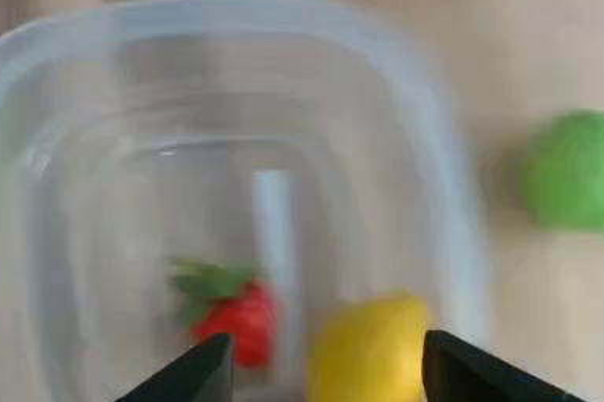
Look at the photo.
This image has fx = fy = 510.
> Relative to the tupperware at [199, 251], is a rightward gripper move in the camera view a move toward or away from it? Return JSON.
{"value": "away from"}
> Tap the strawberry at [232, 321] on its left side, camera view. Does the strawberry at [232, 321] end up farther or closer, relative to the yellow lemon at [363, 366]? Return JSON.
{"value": "closer"}
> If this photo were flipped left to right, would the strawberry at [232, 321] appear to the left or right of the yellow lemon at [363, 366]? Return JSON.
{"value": "right"}
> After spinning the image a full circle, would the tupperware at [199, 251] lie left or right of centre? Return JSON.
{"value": "left"}
